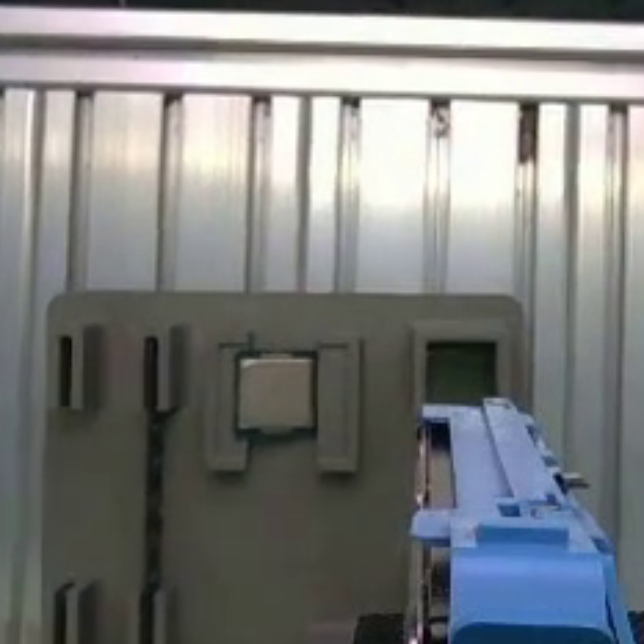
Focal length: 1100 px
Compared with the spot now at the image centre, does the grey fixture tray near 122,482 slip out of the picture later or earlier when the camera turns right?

earlier

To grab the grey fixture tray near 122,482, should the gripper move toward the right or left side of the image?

left

